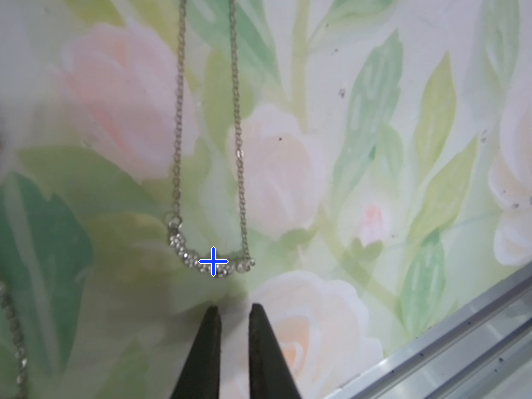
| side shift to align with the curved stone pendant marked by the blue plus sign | left 0.8 centimetres |
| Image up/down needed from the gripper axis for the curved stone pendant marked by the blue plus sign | up |
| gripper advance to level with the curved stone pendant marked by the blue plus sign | 0.8 centimetres |
